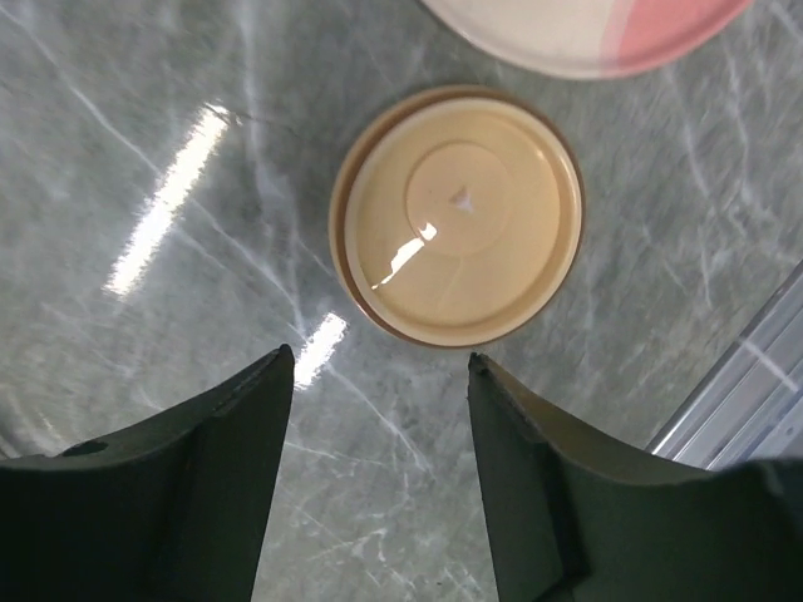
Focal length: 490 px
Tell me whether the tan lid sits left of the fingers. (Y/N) N.
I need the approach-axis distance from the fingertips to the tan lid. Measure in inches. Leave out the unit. 3.1
